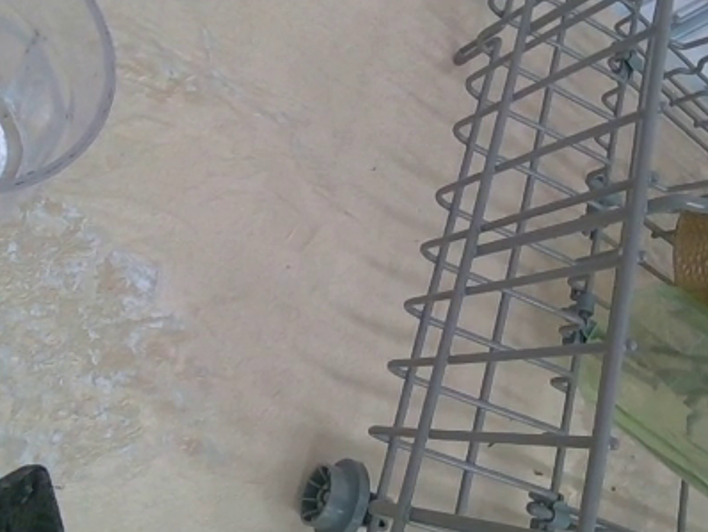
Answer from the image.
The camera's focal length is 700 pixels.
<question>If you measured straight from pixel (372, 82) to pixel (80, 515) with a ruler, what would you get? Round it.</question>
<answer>25 centimeters.</answer>
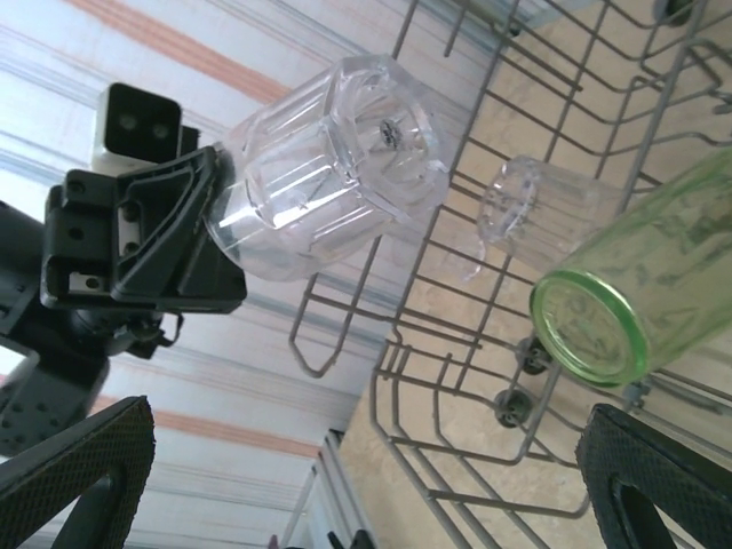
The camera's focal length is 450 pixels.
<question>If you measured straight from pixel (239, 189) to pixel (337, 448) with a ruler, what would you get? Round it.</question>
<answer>65 centimeters.</answer>
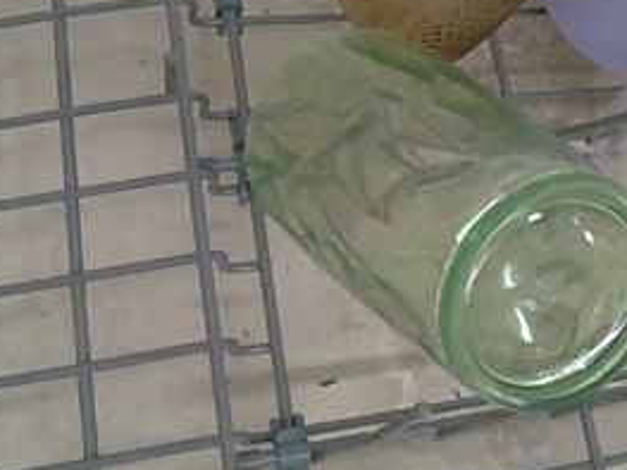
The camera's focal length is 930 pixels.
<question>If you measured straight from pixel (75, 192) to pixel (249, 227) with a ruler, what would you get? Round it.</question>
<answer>7 centimeters.</answer>
